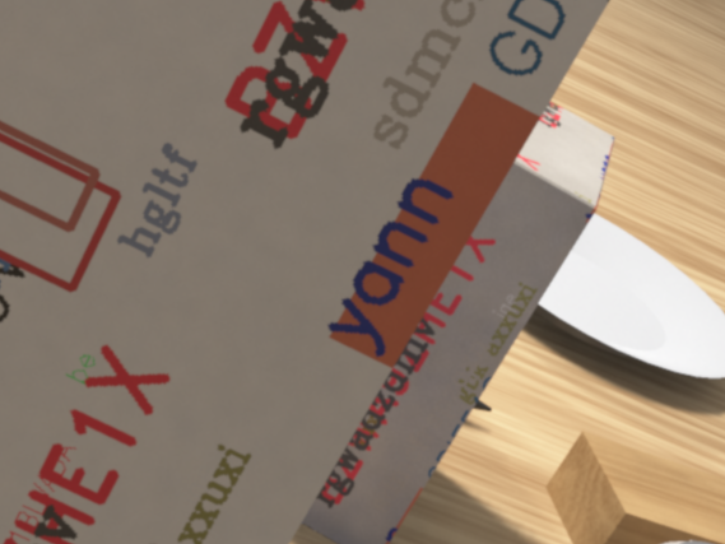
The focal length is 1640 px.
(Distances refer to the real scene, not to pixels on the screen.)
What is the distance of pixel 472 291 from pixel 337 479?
8.9 centimetres

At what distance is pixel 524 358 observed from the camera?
0.836m

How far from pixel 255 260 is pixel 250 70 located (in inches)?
1.02

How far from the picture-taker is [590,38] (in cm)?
158.9

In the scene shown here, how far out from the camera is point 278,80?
0.207 metres

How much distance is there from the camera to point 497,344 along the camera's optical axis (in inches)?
22.22

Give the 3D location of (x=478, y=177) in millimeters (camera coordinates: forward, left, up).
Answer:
(210, -15, 12)

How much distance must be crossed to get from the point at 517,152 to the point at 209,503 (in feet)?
0.221

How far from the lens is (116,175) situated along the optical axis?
8.39 inches

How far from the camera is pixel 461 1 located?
20.2cm

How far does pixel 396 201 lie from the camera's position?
21.2cm

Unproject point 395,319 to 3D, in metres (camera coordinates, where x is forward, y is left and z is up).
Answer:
(0.219, -0.004, -0.006)

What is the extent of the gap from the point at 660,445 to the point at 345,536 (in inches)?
10.79

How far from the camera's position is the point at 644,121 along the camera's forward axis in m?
1.402

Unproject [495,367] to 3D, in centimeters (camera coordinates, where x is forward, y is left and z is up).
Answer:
(56.7, -4.6, -3.3)

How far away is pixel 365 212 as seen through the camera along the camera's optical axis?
21.3 centimetres
